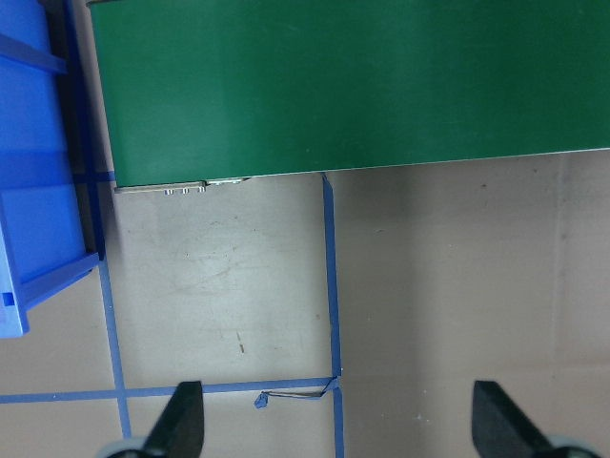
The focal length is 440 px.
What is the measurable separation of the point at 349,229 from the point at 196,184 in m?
0.163

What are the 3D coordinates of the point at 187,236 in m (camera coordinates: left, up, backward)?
(0.126, -0.008, -0.455)

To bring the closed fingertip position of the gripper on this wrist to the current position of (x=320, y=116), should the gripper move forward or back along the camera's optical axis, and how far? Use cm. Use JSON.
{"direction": "forward", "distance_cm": 20.7}

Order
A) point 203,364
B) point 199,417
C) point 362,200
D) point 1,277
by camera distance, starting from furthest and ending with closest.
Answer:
point 203,364, point 362,200, point 1,277, point 199,417

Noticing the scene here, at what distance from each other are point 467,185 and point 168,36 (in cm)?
31.1

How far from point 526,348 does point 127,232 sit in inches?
17.49

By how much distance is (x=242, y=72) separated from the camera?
36.1 centimetres

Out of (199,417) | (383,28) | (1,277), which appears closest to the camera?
(199,417)

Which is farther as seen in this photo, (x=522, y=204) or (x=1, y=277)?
(x=522, y=204)

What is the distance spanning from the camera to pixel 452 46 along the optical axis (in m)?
0.360

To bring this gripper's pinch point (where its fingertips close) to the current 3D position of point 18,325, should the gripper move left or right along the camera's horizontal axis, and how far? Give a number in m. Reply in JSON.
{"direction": "left", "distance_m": 0.229}

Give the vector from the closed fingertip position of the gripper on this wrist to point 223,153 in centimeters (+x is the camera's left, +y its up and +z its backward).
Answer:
(8.4, 12.2, -21.1)

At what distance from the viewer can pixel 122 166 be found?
0.373 meters

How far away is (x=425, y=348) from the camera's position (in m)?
0.479

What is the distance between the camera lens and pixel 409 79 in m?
0.364

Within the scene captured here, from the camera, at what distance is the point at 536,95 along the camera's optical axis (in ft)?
1.204

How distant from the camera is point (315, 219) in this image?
45.4 cm

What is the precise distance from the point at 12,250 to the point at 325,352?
0.306 meters

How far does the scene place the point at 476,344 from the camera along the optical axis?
47.9cm

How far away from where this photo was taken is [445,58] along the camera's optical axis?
36.1cm

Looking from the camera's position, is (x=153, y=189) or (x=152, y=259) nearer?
(x=153, y=189)

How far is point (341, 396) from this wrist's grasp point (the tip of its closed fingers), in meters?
0.353

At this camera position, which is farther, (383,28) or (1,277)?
(383,28)

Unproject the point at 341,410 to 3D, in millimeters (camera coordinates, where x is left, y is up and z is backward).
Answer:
(-36, -203, -491)

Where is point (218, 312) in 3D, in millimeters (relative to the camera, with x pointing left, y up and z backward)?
(96, -90, -470)

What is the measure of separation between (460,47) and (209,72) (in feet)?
0.679

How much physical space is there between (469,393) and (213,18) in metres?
0.455
